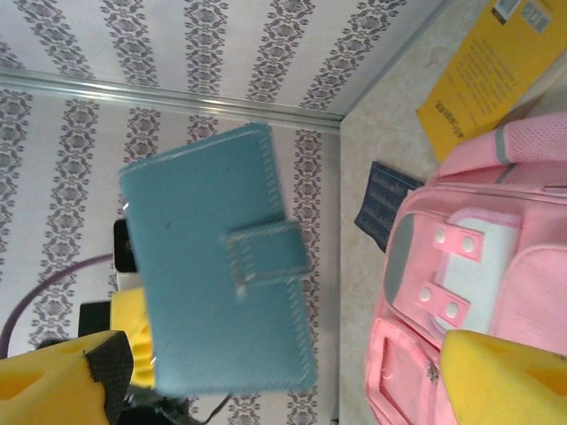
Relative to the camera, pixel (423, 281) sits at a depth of 34 cm.
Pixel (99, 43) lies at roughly 65 cm from the camera.
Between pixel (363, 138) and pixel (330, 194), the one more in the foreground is pixel (363, 138).
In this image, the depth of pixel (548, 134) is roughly 28 cm.
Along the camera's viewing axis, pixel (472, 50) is 42 cm out.
